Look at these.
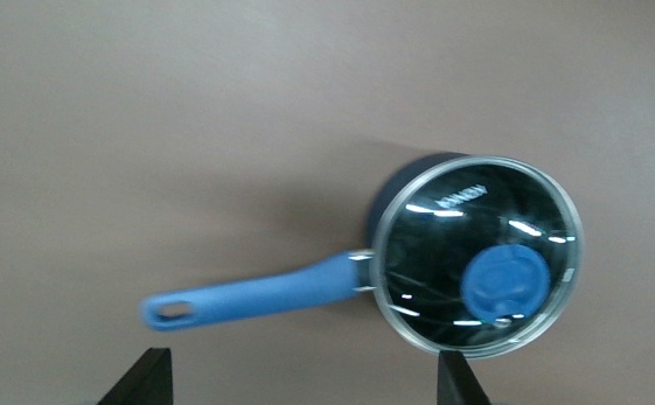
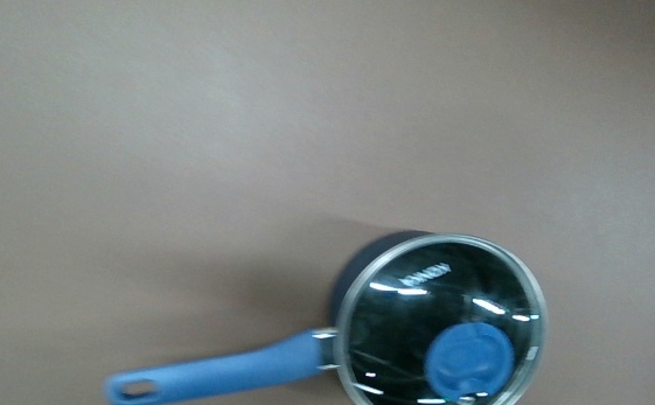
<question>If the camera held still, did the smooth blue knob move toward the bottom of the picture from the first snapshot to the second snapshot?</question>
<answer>yes</answer>
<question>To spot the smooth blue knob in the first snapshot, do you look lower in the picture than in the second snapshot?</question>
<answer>no</answer>
